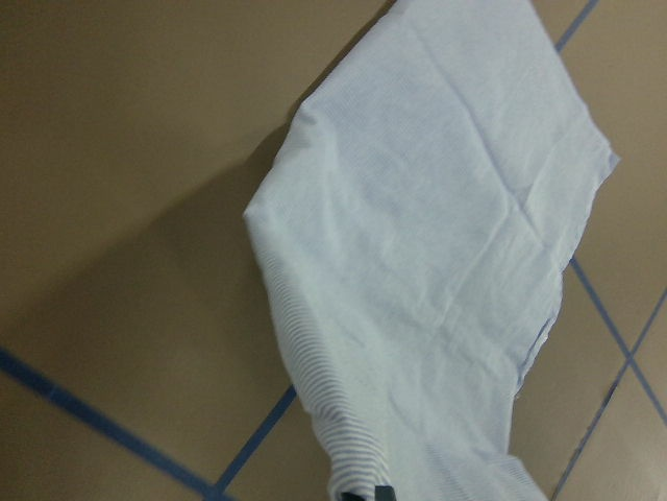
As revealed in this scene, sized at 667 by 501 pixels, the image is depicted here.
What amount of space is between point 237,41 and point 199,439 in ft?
0.881

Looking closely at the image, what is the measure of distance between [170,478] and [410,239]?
0.246 meters

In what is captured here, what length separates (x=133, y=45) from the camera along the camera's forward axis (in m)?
0.295

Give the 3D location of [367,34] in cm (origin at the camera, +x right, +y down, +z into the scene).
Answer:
(2.6, -16.8, 37.3)

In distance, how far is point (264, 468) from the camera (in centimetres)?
34.9

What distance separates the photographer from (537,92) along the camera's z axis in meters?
0.480

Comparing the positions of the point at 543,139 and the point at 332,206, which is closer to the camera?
the point at 332,206

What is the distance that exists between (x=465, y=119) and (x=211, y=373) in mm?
296

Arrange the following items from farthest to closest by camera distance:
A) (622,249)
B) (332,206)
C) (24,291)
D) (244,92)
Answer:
(622,249)
(332,206)
(244,92)
(24,291)

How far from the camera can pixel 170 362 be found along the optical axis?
0.312 metres

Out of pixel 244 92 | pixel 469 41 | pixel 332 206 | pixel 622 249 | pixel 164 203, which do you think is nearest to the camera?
pixel 164 203

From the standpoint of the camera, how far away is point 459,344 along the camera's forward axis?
0.432m

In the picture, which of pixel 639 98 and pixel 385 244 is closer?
pixel 385 244

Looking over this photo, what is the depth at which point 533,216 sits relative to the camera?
1.580 feet

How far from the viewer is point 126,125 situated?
11.58 inches

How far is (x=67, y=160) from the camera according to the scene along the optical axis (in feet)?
0.915

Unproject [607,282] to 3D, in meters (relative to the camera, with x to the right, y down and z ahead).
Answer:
(0.324, 0.034, 0.574)

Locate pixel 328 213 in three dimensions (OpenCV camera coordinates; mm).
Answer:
(-4, -29, 349)

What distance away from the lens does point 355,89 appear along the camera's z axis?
369mm

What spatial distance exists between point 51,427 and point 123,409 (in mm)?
39

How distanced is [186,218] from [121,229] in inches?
1.54

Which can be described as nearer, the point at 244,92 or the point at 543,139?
the point at 244,92

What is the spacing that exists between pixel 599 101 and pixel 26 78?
1.795 feet
